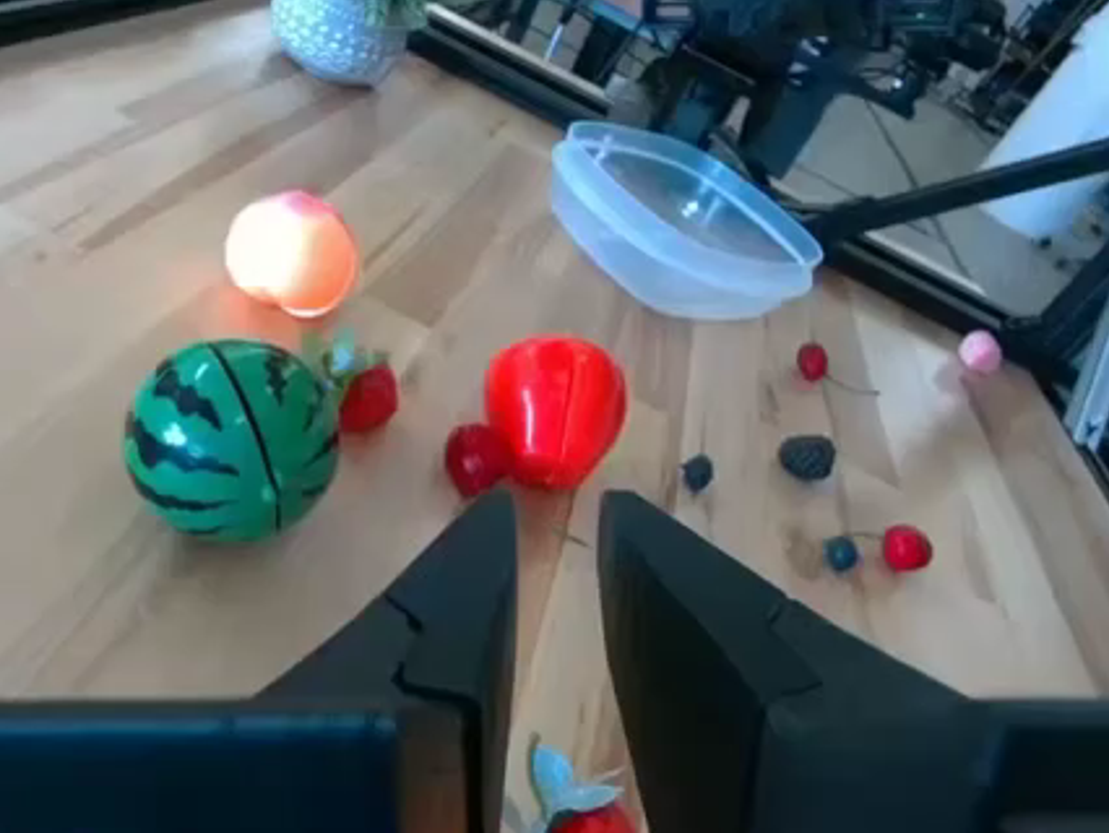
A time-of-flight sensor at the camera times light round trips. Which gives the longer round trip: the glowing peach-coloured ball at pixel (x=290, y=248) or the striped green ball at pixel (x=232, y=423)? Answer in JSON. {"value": "the glowing peach-coloured ball"}
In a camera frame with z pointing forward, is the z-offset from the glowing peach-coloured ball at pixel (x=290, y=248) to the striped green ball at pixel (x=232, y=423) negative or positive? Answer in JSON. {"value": "negative"}
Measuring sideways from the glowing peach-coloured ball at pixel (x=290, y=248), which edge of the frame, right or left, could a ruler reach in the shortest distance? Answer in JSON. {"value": "left"}
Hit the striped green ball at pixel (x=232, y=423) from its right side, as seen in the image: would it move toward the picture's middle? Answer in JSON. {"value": "no"}
